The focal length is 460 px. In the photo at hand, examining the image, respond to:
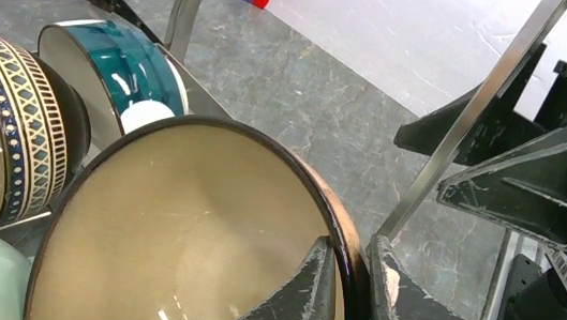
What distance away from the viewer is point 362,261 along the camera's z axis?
0.13 metres

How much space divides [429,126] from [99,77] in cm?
20.7

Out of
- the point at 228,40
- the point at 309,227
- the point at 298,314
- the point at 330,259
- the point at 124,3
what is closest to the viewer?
the point at 298,314

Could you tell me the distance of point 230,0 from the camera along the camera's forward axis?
742 millimetres

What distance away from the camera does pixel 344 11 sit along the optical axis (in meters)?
0.73

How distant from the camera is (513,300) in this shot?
1.455 ft

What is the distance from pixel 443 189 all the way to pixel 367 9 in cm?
53.3

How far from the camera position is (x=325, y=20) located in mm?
750

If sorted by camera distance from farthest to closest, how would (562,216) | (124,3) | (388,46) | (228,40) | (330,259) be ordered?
1. (388,46)
2. (228,40)
3. (124,3)
4. (562,216)
5. (330,259)

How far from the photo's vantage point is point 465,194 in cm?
23.5

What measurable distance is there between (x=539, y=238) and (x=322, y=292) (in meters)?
0.19

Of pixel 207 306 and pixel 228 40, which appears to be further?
pixel 228 40

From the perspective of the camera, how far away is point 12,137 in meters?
0.26

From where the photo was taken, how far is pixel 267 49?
0.67 metres

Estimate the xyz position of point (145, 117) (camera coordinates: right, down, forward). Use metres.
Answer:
(-0.081, -0.025, 0.298)

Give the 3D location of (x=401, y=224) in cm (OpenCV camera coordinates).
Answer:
(8.5, 4.6, 32.2)

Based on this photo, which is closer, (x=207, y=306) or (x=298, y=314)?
(x=298, y=314)

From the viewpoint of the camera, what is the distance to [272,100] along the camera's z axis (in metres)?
0.59

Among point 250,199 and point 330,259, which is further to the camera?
point 250,199

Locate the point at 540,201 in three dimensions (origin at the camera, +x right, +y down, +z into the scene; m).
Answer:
(0.142, 0.023, 0.236)

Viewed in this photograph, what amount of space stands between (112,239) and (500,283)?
0.43 meters

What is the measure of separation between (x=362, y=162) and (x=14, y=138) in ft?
1.25

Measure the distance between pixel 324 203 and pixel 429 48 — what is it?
1.990 feet
